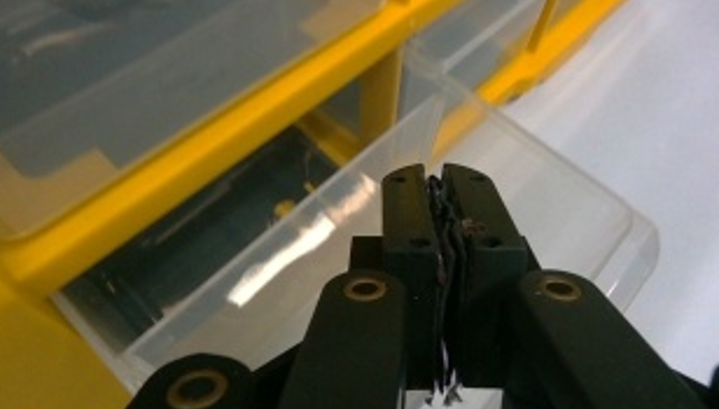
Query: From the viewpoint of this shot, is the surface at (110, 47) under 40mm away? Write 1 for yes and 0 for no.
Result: 0
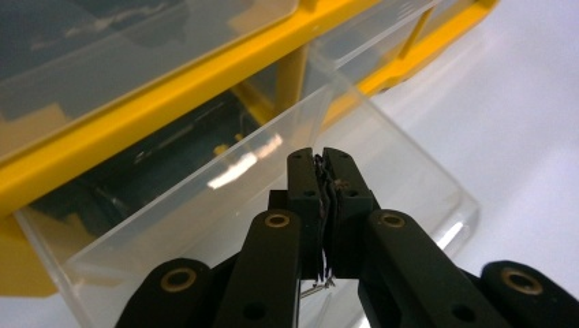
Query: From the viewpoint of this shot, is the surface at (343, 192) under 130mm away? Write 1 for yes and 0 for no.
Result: 1
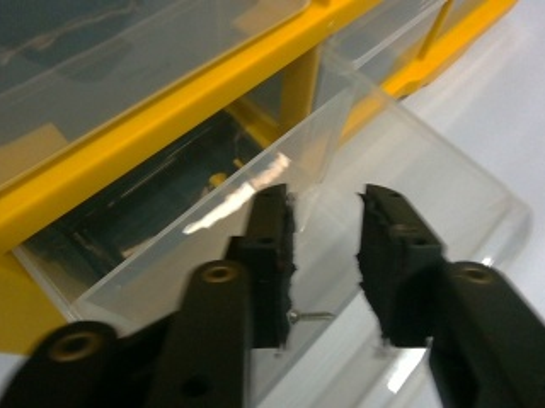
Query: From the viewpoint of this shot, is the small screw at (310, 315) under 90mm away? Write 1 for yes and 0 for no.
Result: 0
